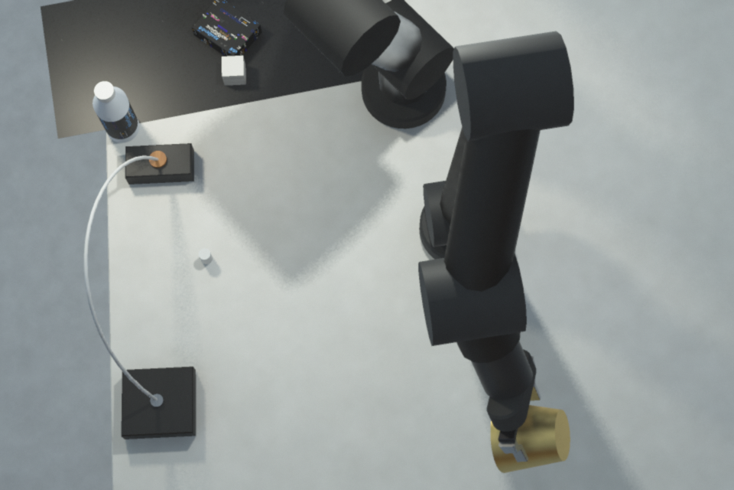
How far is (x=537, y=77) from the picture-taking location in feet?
4.04

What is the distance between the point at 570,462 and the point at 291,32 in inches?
33.06

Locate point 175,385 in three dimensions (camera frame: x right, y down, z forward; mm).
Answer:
(-290, 212, 1886)

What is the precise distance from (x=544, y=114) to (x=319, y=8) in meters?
0.47

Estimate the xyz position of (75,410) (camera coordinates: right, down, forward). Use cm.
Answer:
(-64.7, 36.7, 276.7)

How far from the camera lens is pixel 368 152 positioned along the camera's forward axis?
6.659 ft

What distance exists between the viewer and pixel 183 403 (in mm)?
1877

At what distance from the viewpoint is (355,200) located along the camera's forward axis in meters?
2.00

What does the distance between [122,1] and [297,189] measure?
1.499ft

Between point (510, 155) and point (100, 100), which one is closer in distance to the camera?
point (510, 155)

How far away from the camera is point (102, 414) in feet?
9.07

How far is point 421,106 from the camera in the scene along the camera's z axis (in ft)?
6.61

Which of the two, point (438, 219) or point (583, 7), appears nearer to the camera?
point (438, 219)

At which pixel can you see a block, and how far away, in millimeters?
(233, 70), 2039 millimeters

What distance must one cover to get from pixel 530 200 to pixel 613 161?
0.15m

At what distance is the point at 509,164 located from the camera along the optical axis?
4.205 ft

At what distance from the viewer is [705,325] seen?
1.93 m

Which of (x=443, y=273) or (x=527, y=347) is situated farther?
(x=527, y=347)

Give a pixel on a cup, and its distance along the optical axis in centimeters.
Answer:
[536,440], 151.3 centimeters
